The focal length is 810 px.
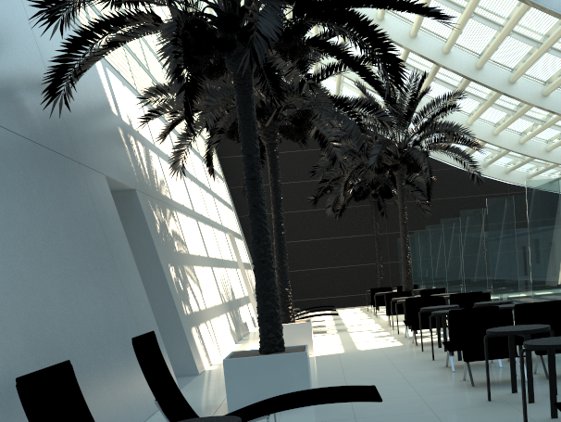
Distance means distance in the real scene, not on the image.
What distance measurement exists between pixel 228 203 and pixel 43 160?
2288 cm

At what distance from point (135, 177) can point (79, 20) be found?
2634 millimetres

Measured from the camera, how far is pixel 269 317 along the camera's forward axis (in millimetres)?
9946

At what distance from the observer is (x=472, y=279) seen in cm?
1775

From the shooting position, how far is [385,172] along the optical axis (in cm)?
2398

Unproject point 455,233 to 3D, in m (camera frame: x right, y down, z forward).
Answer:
(4.48, 0.54, 20.65)

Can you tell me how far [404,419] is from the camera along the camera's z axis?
311 inches

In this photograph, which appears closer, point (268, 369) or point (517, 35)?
point (268, 369)

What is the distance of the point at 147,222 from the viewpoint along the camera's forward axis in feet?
46.3

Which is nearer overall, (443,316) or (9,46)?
(9,46)

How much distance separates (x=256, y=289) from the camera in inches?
395

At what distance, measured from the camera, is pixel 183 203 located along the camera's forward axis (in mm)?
19450

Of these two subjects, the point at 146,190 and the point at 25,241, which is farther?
the point at 146,190

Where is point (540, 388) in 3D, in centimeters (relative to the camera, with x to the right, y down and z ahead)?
(300, 200, 897)

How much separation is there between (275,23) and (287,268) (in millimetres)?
7842

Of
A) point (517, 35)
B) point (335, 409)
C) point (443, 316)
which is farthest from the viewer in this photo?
point (517, 35)

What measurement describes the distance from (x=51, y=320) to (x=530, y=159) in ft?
83.1

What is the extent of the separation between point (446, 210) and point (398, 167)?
12.5m

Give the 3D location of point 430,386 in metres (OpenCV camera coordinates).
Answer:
(1.89, 2.18, 9.94)

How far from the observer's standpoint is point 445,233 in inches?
814

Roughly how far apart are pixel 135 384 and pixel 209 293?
8.92 meters

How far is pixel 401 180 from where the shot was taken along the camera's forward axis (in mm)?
23218

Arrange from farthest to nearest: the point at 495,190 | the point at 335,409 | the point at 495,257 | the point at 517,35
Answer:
the point at 495,190 → the point at 517,35 → the point at 495,257 → the point at 335,409
